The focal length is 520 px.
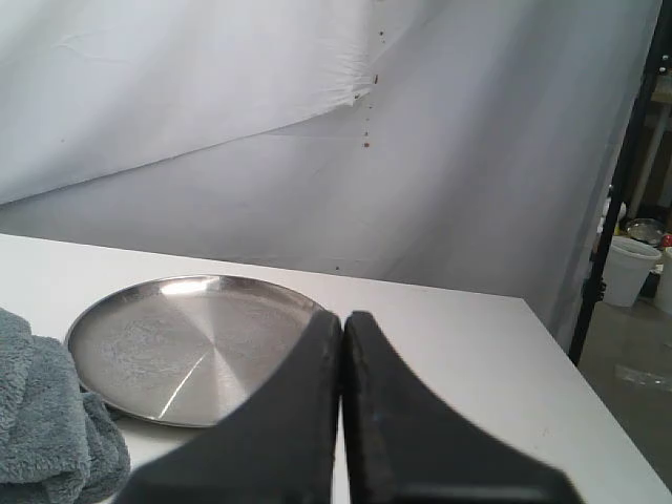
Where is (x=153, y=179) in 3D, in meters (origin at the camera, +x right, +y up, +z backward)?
(-0.341, 0.098, -0.978)

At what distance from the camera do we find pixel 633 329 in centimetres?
264.3

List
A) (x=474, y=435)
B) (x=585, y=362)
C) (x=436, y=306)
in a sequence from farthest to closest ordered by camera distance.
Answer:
(x=585, y=362), (x=436, y=306), (x=474, y=435)

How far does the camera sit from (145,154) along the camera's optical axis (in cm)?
96.2

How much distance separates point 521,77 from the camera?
0.940 m

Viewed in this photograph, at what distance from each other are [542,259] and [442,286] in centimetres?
20.8

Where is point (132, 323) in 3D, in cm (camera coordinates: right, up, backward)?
(-20.8, -9.6, -53.6)

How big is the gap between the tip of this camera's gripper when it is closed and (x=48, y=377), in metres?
0.285

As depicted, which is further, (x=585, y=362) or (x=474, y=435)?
(x=585, y=362)

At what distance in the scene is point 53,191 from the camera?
3.215 feet

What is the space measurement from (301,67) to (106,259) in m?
0.474

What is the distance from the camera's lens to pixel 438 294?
2.353 feet

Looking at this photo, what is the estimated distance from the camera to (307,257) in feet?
3.396

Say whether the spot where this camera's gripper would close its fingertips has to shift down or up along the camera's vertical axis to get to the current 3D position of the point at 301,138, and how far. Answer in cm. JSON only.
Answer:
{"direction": "up", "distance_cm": 20.7}

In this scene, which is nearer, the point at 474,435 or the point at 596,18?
the point at 474,435

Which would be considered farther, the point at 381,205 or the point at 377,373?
the point at 381,205

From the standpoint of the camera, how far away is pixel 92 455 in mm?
335

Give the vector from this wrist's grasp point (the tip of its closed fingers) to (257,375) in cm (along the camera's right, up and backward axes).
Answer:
(-7.4, -10.1, -36.5)

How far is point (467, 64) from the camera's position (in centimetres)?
93.3

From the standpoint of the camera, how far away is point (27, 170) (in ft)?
3.155

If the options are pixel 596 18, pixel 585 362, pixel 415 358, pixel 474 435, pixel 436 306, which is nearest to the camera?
pixel 474 435

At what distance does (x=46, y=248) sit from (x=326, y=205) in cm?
49.0

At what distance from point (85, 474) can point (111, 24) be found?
799mm

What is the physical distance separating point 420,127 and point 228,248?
0.439 m

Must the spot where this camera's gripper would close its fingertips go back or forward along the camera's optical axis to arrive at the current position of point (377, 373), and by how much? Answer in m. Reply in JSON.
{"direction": "back", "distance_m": 0.033}

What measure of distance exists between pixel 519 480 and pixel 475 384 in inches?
19.86

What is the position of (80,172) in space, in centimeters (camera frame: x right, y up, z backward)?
(-47.2, 10.8, -96.8)
